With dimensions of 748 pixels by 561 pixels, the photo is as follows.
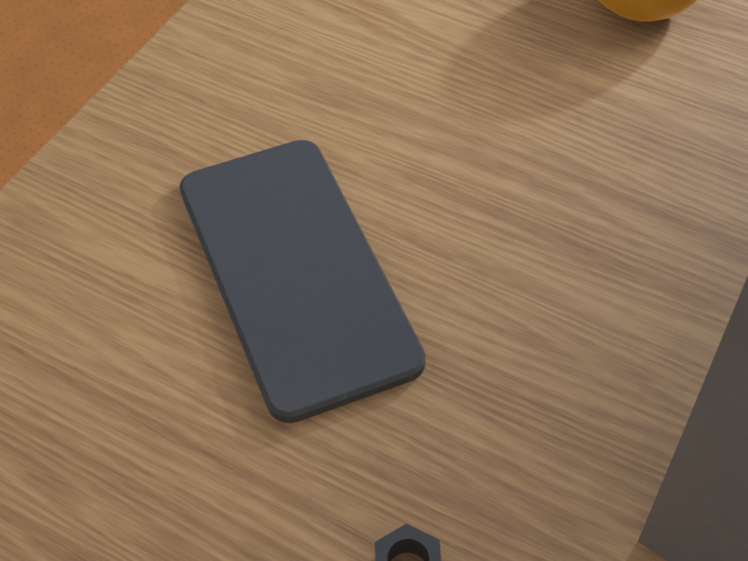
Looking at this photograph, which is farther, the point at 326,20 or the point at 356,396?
the point at 326,20

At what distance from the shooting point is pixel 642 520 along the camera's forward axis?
0.47 meters

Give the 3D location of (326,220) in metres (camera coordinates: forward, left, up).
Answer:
(0.558, 0.023, 0.029)

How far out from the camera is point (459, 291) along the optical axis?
0.54 meters

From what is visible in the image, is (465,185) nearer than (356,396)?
No

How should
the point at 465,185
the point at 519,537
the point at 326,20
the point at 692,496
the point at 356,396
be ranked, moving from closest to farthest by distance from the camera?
the point at 692,496, the point at 519,537, the point at 356,396, the point at 465,185, the point at 326,20

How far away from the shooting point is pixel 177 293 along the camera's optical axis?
1.783 ft

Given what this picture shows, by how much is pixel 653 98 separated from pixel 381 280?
7.62 inches

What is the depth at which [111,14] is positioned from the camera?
192.2 cm

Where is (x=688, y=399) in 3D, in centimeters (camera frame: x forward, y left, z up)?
(50.6, -13.8, -5.2)

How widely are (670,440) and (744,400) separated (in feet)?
0.45

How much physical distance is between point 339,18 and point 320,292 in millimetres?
200

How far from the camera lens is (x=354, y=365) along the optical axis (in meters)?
0.51

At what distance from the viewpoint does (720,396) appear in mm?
368

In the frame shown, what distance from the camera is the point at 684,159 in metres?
0.59

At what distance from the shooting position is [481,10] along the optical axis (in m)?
0.66

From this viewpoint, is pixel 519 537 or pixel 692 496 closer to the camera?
pixel 692 496

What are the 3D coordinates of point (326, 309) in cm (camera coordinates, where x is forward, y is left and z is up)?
(52.7, 2.2, -1.3)

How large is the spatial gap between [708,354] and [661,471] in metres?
0.07

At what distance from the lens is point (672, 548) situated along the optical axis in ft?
1.48

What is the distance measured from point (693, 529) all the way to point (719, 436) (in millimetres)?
65

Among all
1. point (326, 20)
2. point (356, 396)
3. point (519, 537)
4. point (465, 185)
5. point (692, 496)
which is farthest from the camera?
point (326, 20)
